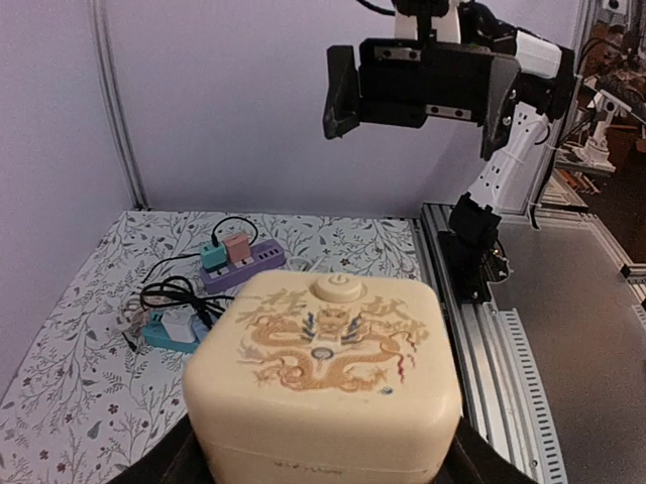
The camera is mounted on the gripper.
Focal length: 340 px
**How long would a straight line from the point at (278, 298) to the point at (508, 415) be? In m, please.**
About 0.480m apart.

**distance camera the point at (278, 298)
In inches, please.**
Depth: 3.6in.

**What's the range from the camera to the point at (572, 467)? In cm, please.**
Approximately 31.8cm.

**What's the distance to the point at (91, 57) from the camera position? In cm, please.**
57.0cm or so.

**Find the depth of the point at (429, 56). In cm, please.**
The point at (429, 56) sits about 20.9cm away.

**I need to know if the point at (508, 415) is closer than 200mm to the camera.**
no

